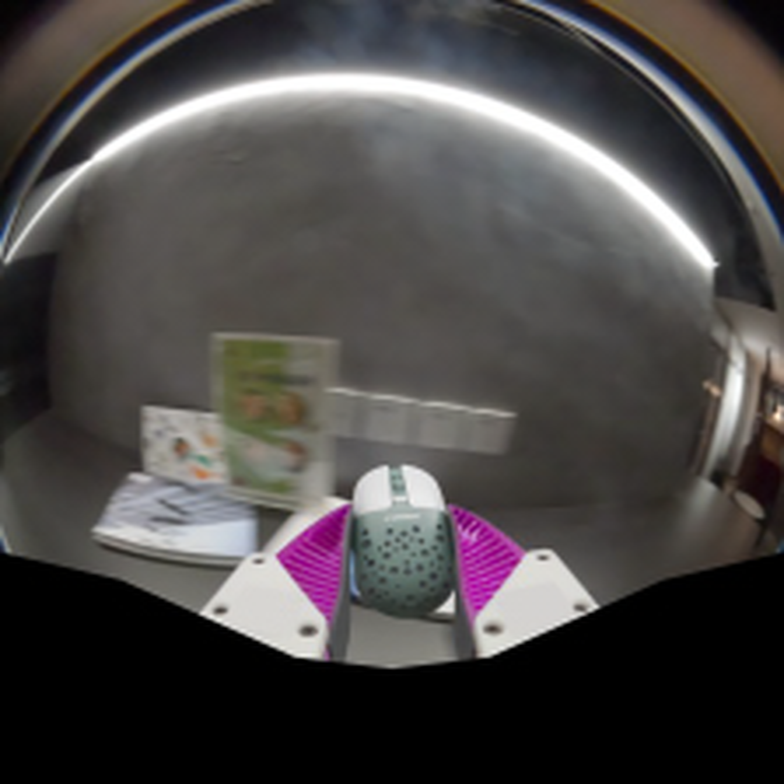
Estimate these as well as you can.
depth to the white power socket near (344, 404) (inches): 21.9
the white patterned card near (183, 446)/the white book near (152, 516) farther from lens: white patterned card
